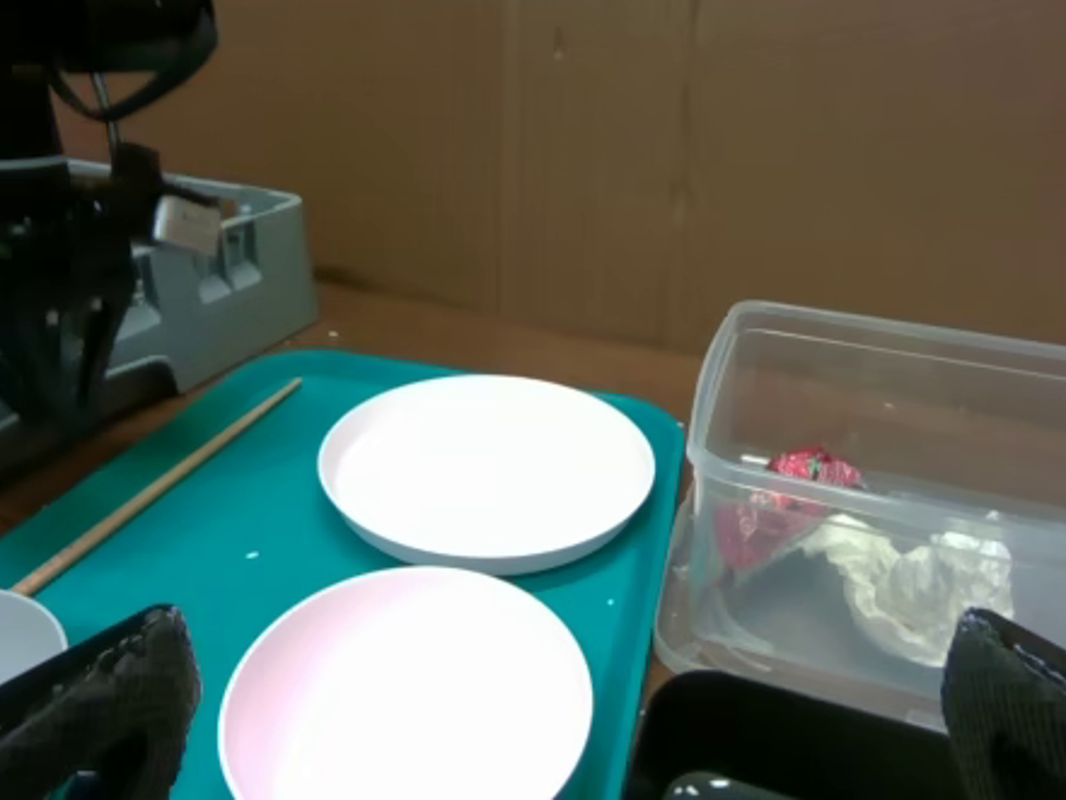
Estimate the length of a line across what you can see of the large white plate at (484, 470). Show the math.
Real size ≈ 18.5 cm
Edges: (323, 450), (646, 495)
Size in pixels = √((646 - 323)² + (495 - 450)²) = 326 px
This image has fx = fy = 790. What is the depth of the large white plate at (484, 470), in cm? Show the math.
Distance from the camera = focal length · real size / size in pixels = 790 · 18.5 / 326 = 44.8 cm
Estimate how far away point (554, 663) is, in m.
0.294
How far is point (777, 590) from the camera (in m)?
0.316
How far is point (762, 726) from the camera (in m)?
0.285
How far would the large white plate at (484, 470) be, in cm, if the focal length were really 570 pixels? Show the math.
Distance from the camera = focal length · real size / size in pixels = 570 · 18.5 / 326 = 32.3 cm
